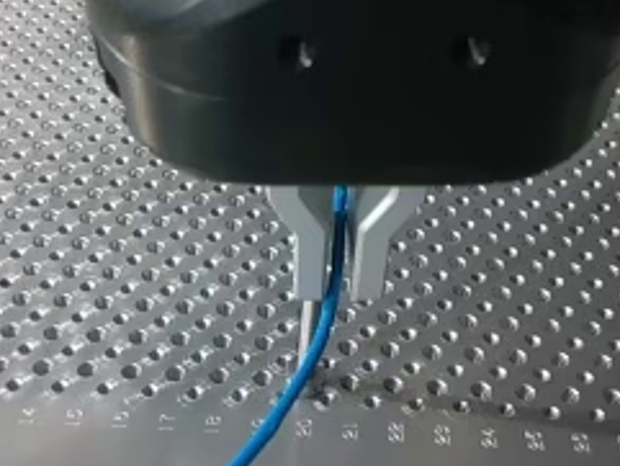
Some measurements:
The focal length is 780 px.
[request] For this image, determine the depth of point (x=610, y=359). Report lengths in inches. Format: JSON
[reply] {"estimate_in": 14.9}
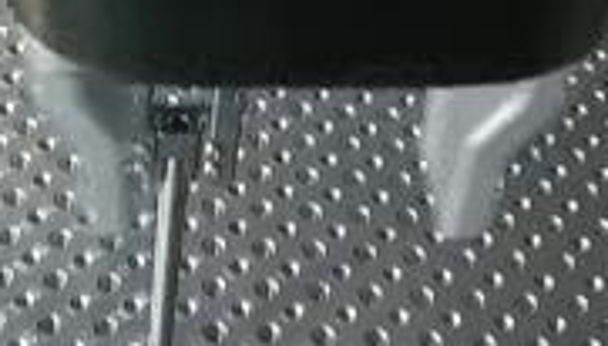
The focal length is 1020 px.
[request] For this image, determine the depth of point (x=139, y=273). Report lengths in inches. Format: JSON
[reply] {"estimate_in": 15.1}
